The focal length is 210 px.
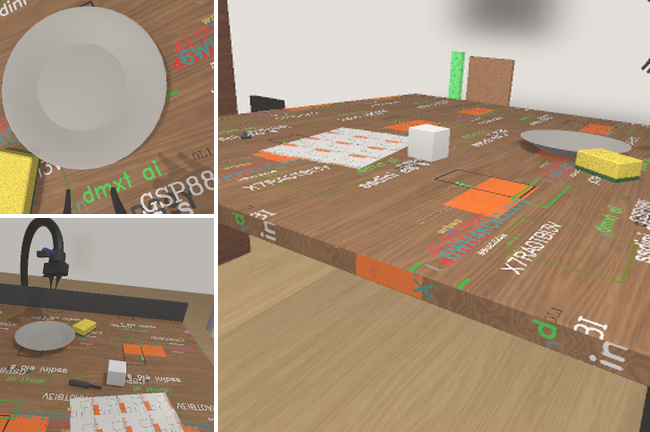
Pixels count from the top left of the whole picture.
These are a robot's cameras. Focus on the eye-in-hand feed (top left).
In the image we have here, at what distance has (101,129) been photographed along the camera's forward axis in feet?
0.995

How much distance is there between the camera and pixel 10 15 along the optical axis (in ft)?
1.113

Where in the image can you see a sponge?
[9, 191]

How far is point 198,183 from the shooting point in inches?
11.64

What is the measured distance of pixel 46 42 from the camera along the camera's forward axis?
317 mm

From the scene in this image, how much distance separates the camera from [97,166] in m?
0.279

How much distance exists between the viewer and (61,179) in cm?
30.3

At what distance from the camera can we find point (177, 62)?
31.5cm

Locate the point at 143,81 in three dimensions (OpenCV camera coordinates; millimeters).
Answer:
(49, -37, 301)

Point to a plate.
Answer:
(83,88)

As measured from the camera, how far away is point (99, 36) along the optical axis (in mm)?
317
